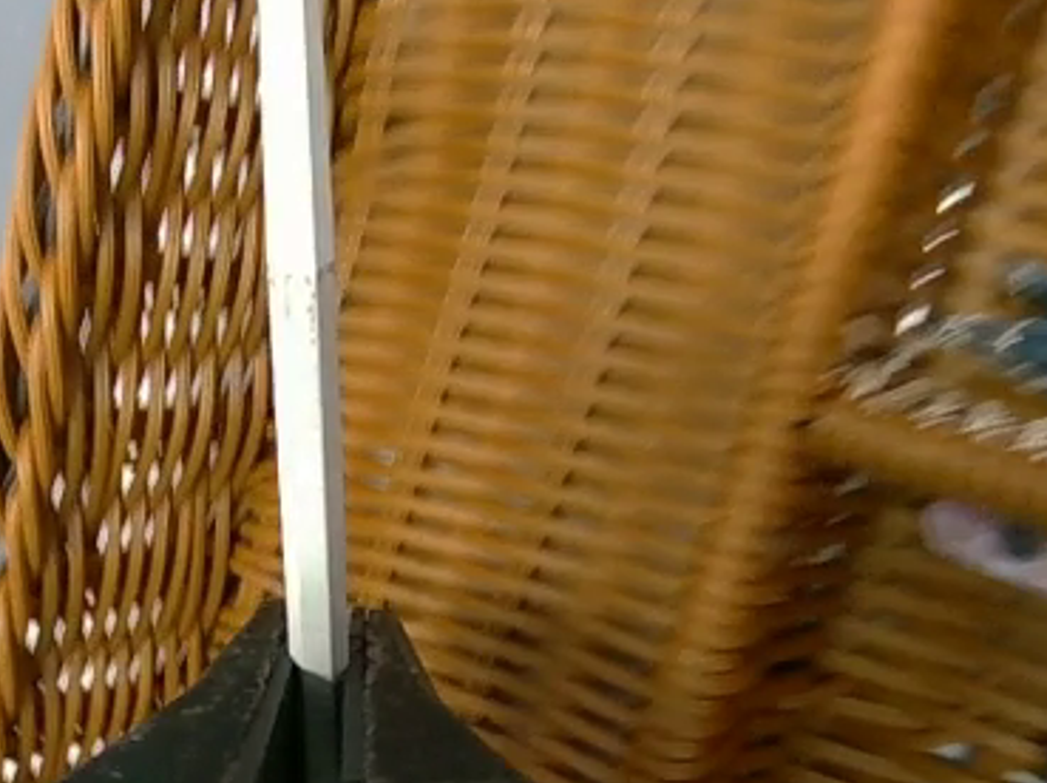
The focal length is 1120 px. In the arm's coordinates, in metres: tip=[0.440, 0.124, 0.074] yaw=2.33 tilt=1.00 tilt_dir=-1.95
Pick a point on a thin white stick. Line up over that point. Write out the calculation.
Thin white stick: at (293, 78)
Going straight down, the gripper lands at: (516, 597)
Gap right in the picture ≈ 0.018 m, after correcting for the viewing angle (in raw pixels, the point is left of the landing spot)
Gap up in the picture ≈ 0.060 m
Picture right, in the arm's axes = (cos(yaw), sin(yaw)) = (cos(2.33), sin(2.33)) = (-0.688, 0.725)
Picture up, in the arm's axes = (-sin(yaw), cos(yaw)) = (-0.725, -0.688)
Move = gap right × picture right + gap up × picture up = 0.018 × (-0.688, 0.725) + 0.060 × (-0.725, -0.688) = (-0.056, -0.028) m
Goal = tip + move = (0.440, 0.124) + (-0.056, -0.028) = (0.384, 0.096) m
Distance to move = √((-0.056)² + (-0.028)²) = 0.063 m
Lined up before moving (within 0.02 m)? 0.063 ≥ 0.02, so no
